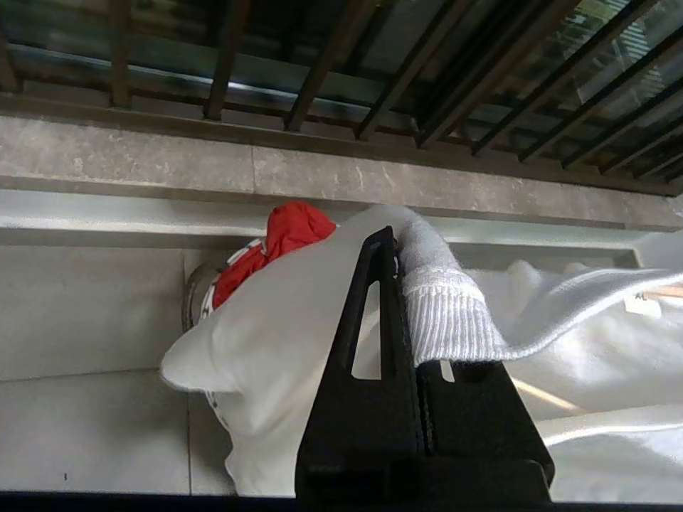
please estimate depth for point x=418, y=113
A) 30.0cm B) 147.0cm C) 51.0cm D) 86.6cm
D)
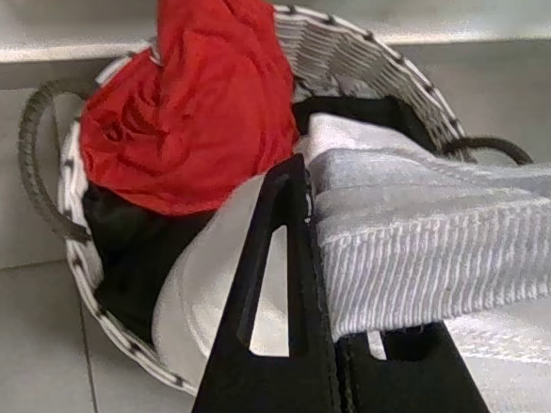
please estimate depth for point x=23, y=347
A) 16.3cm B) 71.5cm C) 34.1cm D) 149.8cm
B)
